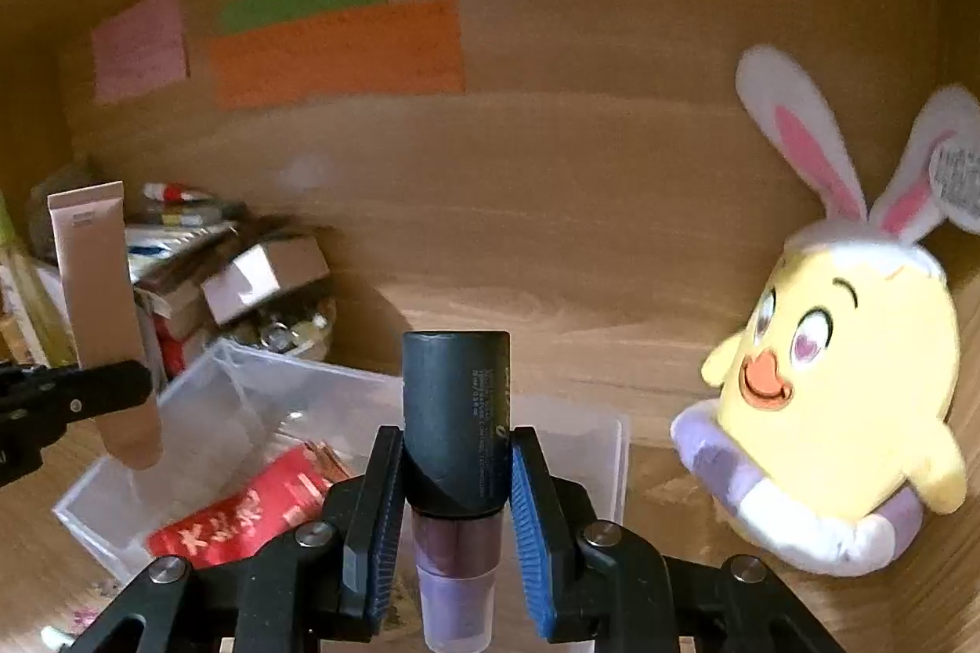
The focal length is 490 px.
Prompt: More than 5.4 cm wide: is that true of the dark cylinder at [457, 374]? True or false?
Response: False

